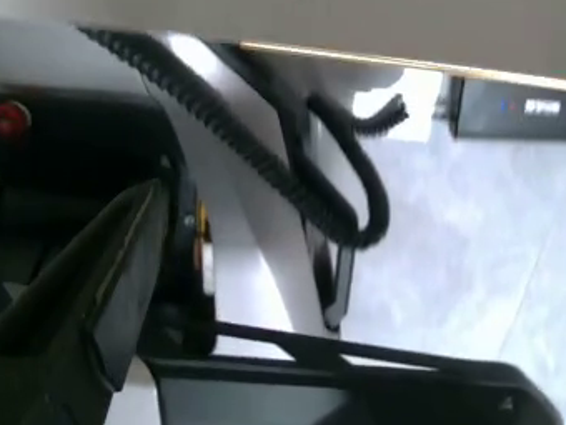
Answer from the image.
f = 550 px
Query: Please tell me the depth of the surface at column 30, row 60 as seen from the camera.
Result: I'd say 43 cm.
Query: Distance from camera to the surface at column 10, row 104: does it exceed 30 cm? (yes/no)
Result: yes
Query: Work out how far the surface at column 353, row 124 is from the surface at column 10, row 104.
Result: About 39 cm apart.
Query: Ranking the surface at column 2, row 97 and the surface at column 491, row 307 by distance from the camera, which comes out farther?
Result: The surface at column 491, row 307 sits farther back.
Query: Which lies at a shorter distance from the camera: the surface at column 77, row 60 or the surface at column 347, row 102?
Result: The surface at column 77, row 60, by the look of it.
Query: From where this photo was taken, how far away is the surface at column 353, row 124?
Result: 69 cm or so.
